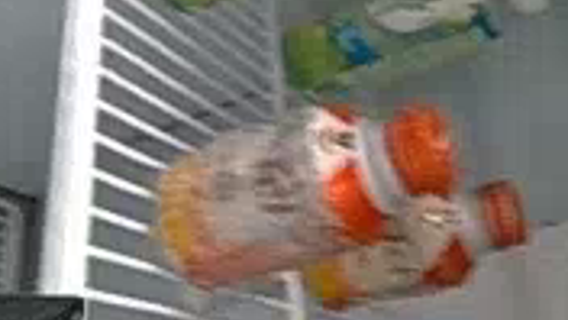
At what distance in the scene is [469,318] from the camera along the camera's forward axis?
52.2 centimetres

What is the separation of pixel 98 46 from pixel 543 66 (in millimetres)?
389

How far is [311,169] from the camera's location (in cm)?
28.1

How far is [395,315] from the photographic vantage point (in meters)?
0.548

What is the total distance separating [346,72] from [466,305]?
19.9cm

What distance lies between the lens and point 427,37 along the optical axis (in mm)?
447

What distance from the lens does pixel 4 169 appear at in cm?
79.3

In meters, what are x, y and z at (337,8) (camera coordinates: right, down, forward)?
(0.043, -0.120, 0.544)

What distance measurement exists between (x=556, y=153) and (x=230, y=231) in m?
0.335

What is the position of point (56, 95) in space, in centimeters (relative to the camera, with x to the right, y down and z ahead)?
(-20.8, -6.1, 66.0)

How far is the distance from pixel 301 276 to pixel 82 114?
17.9 cm

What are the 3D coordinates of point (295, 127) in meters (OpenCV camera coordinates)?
(0.005, -0.014, 0.292)

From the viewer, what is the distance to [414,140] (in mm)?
279

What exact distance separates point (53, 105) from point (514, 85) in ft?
1.388

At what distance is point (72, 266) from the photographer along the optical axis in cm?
27.3

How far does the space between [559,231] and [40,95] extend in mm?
465

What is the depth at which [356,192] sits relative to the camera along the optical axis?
28.3cm

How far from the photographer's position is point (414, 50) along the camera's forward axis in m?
0.456
